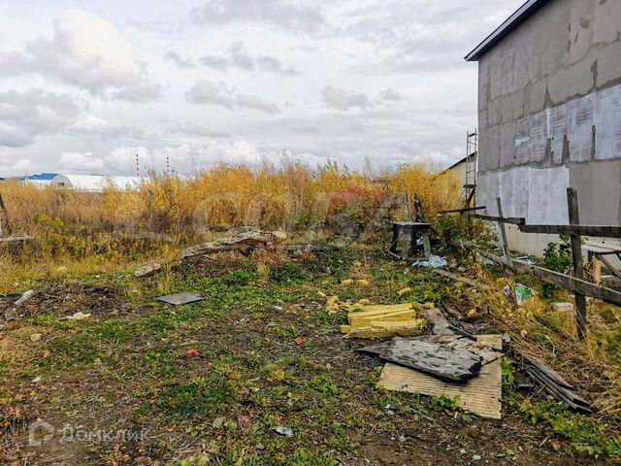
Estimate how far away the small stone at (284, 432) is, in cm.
299.6
